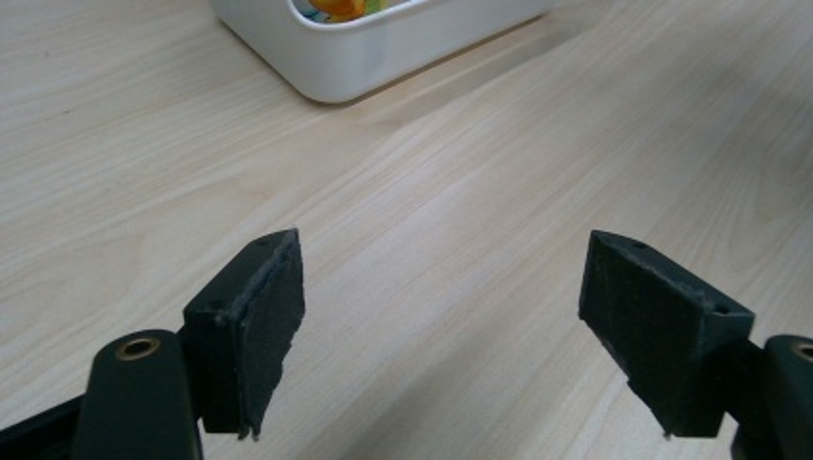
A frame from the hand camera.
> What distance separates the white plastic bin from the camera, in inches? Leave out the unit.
7.7
